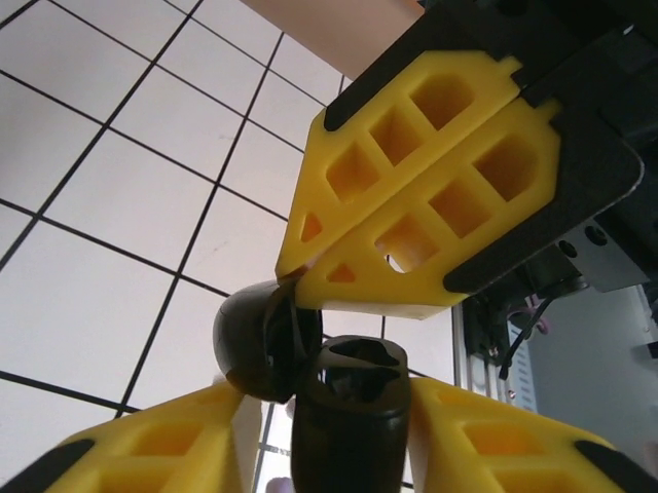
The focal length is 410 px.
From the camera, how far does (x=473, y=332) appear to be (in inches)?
18.28

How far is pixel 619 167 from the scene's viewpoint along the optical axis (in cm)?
7.0

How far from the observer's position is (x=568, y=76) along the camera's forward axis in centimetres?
7.4

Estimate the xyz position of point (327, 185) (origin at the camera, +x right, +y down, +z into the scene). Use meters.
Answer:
(0.000, -0.014, 0.088)

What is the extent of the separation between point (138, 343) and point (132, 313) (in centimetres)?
2.1

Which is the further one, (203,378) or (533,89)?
(203,378)

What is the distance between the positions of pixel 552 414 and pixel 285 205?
41.6cm

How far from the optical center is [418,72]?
0.083 meters

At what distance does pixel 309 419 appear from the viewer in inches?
3.08

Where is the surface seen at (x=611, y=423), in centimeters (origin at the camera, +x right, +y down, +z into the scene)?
(36.1, 22.2, 51.1)

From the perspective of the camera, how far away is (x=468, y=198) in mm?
80

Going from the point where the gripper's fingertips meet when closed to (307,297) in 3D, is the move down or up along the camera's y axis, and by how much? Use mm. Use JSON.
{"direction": "up", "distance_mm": 24}

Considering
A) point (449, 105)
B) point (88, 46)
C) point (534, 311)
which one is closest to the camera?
point (449, 105)

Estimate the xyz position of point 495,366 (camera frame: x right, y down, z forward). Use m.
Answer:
(0.195, 0.136, 0.469)

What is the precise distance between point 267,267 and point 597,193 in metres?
0.307

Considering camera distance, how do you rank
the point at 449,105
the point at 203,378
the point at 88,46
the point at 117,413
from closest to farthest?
the point at 449,105, the point at 117,413, the point at 203,378, the point at 88,46

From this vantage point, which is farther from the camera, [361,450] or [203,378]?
[203,378]

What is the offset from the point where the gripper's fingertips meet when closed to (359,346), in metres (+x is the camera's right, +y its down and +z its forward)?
(0.007, -0.010, 0.007)

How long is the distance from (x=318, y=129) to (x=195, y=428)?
0.211 feet

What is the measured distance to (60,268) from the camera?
0.268 meters

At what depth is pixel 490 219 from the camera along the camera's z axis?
0.252 ft

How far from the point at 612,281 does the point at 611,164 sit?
6.3cm

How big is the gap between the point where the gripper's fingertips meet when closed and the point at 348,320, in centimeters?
29.2

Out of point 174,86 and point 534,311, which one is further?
point 534,311

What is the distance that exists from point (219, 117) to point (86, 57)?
0.122m

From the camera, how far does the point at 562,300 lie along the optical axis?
628 millimetres

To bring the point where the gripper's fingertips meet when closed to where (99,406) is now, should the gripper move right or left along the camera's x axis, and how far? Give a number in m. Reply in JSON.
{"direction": "left", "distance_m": 0.141}
